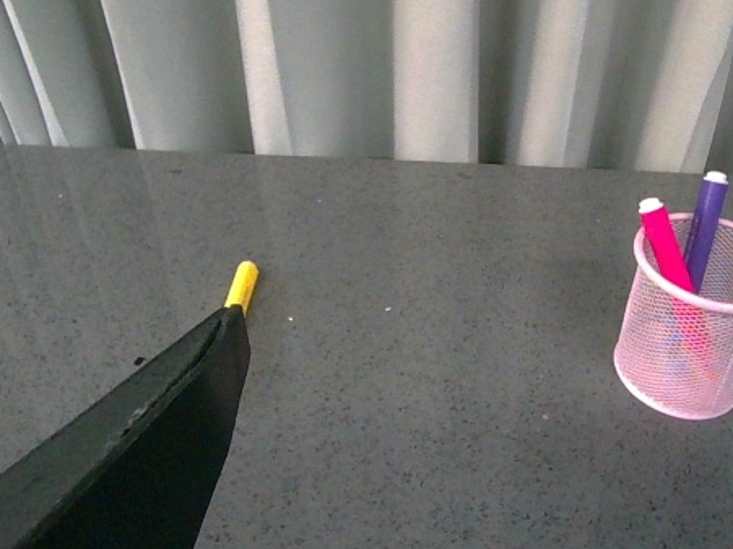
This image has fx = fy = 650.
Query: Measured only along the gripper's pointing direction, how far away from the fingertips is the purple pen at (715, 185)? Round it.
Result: 24 cm
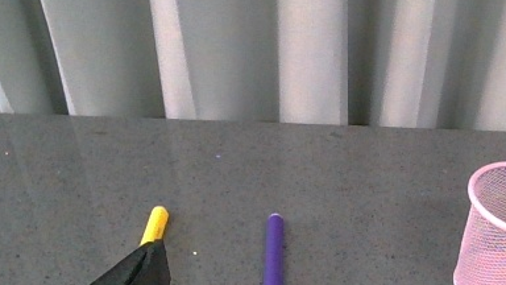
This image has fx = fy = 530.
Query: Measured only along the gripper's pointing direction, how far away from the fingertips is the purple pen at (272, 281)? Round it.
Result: 24 cm
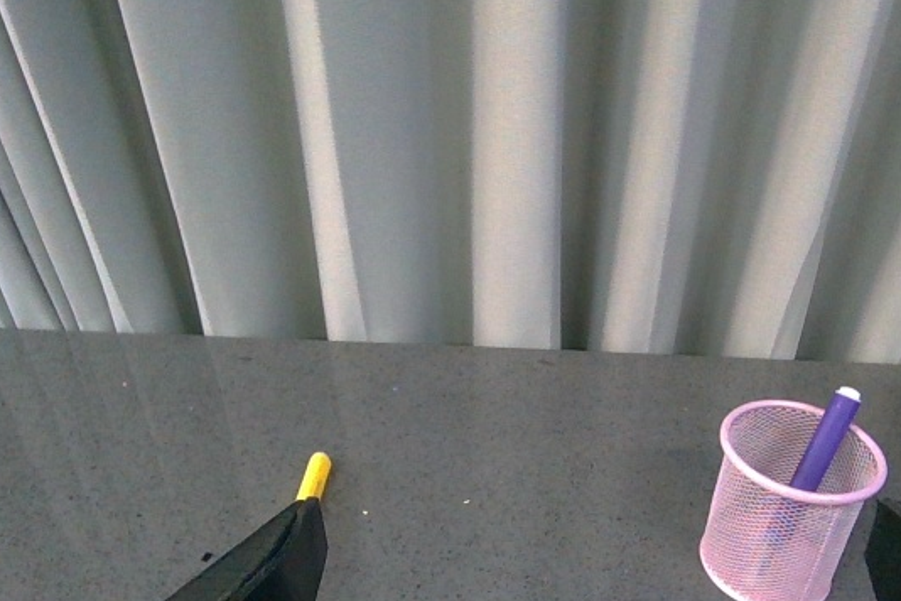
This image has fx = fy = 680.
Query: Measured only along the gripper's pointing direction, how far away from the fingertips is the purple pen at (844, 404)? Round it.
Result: 25 cm
